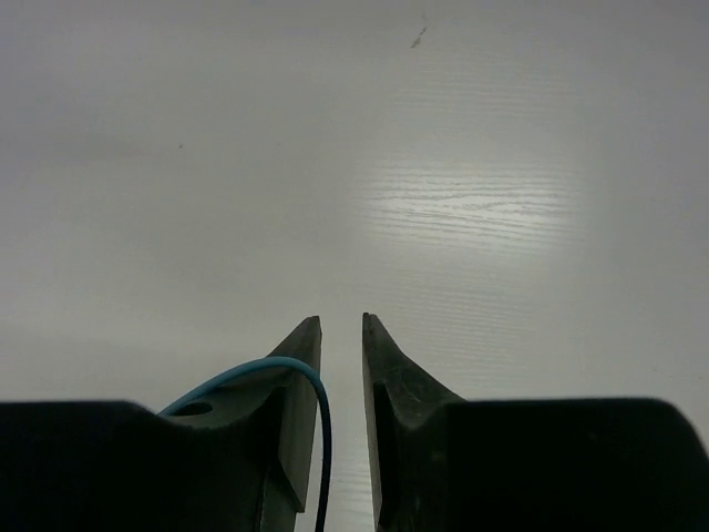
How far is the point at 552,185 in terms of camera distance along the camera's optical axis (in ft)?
0.997

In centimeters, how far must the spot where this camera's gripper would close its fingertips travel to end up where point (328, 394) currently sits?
16.6

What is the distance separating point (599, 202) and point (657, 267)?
59 mm

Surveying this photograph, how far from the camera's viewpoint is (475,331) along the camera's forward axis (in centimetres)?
29.9

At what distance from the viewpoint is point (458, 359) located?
11.76 inches

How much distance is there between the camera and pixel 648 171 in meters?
0.302

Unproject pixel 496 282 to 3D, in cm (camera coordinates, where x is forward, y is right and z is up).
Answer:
(30.1, 9.6, -0.9)

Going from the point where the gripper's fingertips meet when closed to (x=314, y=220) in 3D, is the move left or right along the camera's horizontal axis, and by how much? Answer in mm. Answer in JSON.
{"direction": "left", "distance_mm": 25}

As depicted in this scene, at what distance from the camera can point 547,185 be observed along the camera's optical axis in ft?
0.997

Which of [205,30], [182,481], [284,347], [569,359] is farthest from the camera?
[205,30]

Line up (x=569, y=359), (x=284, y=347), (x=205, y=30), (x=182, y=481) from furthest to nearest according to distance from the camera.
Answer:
(x=205, y=30)
(x=569, y=359)
(x=284, y=347)
(x=182, y=481)

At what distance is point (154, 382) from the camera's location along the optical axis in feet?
1.003

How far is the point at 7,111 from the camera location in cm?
32.3

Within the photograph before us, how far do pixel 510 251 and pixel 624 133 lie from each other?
11.6 cm

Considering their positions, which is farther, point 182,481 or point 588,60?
point 588,60

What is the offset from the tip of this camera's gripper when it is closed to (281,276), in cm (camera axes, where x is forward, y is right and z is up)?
(15.8, -4.7, 1.4)

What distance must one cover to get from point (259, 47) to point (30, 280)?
23.8 centimetres

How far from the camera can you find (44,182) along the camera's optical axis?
12.53 inches

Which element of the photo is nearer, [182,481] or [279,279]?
[182,481]

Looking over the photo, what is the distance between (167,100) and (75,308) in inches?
6.49

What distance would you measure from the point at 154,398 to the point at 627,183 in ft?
1.191

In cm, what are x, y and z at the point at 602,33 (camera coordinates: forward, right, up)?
(31.0, 17.6, 16.8)

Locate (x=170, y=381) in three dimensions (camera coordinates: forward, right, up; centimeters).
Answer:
(30.5, -13.1, -7.9)

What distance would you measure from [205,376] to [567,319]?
0.830ft

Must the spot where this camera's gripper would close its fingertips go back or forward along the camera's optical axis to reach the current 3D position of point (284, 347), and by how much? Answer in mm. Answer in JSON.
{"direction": "back", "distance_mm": 34}

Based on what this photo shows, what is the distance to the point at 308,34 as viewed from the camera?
1.043 ft

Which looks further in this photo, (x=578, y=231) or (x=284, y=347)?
(x=578, y=231)
